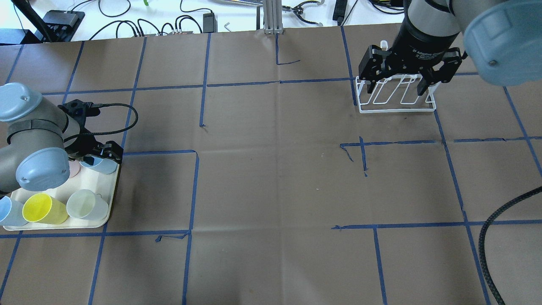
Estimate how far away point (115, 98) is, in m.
0.992
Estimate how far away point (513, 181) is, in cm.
80.6
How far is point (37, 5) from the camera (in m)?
1.328
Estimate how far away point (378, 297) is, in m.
0.709
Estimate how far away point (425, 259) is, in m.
0.739
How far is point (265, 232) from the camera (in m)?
0.784
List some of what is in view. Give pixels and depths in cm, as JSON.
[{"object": "yellow plastic cup", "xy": [39, 207], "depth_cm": 80.1}, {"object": "aluminium frame post", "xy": [272, 23], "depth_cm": 102.9}, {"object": "black braided cable", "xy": [482, 239], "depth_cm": 32.6}, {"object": "white wire cup rack", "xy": [396, 94], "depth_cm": 93.5}]
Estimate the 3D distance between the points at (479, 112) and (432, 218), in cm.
38.3
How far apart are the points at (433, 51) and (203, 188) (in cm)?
64.9
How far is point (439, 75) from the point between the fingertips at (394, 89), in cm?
7.9
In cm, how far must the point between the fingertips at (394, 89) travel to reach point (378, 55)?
11.2
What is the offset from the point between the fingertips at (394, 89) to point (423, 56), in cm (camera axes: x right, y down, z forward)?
-1.6, -1.8, -14.0
